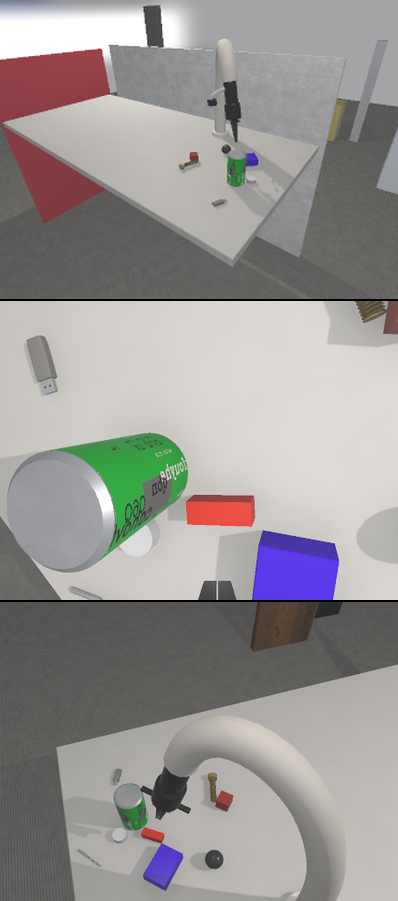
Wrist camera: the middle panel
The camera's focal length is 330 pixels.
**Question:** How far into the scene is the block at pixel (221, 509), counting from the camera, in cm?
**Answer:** Depth: 25.5 cm.

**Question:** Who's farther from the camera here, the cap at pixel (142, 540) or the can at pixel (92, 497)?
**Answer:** The cap is further away.

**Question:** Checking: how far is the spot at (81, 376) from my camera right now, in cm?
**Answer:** Around 29.8 cm.

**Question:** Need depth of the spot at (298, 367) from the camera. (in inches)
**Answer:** Roughly 9.6 in from the viewpoint.

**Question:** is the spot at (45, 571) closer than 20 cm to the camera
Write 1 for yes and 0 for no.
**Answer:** 0

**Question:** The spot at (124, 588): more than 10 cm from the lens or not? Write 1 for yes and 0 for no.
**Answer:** 1

